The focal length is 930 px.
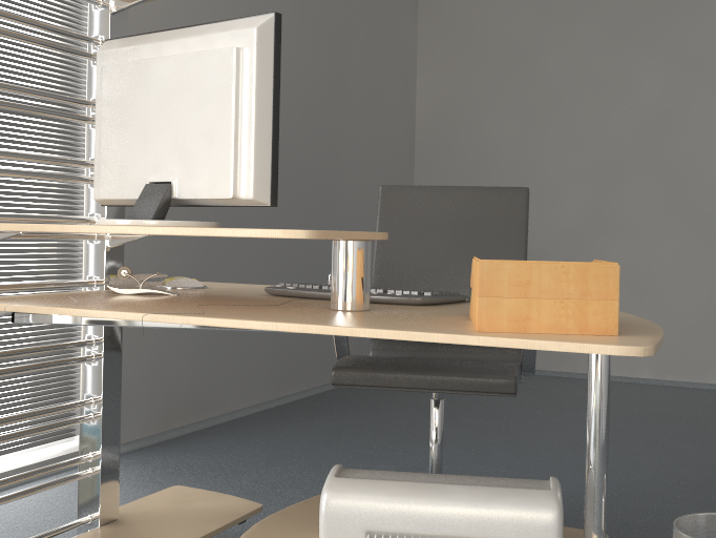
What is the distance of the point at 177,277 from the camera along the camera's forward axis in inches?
99.1

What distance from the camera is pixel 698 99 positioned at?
558cm

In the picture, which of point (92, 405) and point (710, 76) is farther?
point (710, 76)

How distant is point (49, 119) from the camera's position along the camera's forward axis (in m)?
3.42

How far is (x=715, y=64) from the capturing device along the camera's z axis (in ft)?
18.1

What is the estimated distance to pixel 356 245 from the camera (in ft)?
6.01

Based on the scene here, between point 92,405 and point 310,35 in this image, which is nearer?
point 92,405

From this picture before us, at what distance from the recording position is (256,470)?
350 centimetres

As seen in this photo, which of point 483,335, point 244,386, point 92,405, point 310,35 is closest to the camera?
point 483,335

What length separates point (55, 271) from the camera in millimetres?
3483

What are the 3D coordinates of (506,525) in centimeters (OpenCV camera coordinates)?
(26, 45, 163)

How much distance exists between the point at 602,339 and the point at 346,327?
0.41m

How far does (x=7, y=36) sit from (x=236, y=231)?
2.80ft

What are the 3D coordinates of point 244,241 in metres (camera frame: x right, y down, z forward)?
(-0.55, -0.13, 4.50)

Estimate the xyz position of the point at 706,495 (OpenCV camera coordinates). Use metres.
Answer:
(1.22, 0.79, 3.24)

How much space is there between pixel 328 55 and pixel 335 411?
6.49ft

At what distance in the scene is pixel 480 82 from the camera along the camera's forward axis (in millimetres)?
6177

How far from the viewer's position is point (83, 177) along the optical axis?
2.31 meters

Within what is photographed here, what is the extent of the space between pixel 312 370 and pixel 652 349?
391 cm

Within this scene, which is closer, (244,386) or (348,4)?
(244,386)

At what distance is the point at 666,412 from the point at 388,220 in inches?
99.1

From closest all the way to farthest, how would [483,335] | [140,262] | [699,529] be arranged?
[483,335] → [699,529] → [140,262]

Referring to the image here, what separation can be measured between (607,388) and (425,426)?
2.68m
